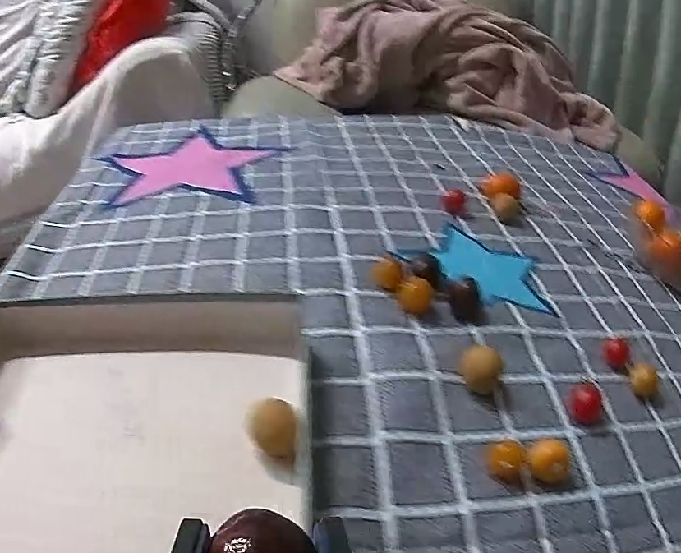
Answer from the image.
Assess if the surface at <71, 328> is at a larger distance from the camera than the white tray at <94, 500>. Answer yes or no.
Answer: yes
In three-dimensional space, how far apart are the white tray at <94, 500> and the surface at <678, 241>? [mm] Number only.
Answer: 509
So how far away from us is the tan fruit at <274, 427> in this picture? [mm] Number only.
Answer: 224
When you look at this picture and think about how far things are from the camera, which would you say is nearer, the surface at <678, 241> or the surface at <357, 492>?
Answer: surface at <357, 492>
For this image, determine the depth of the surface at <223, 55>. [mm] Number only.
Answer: 1211
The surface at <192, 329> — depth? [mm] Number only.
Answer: 292
